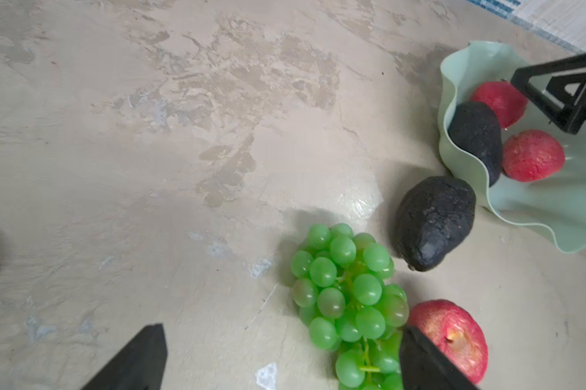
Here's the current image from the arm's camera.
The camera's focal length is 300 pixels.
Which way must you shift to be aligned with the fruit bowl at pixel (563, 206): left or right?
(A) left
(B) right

(B)

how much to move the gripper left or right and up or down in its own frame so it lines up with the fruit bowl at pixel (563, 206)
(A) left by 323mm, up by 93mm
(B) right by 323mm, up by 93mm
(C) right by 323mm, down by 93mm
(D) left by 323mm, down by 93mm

(C)

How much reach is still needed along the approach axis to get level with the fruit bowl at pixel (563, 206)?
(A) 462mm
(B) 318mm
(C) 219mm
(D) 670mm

(C)

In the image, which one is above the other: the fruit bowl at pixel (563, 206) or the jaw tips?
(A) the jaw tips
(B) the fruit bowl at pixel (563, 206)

(B)

